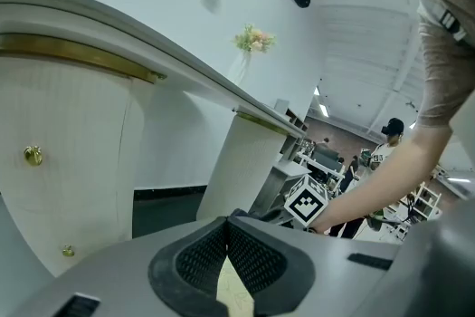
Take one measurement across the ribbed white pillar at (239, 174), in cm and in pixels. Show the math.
Physical size ≈ 25.5 cm
Edge pixels: (215, 165), (262, 183)
Apparent size = √((262 - 215)² + (183 - 165)²) = 50 px
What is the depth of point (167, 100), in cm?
65.9
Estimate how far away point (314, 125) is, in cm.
524.1
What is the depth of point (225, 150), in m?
0.66
